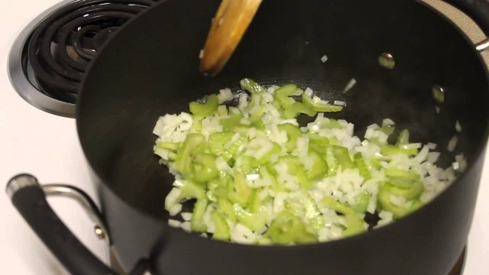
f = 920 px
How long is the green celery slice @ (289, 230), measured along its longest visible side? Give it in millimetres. 30 mm
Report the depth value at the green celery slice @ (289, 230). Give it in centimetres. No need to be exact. 56 cm
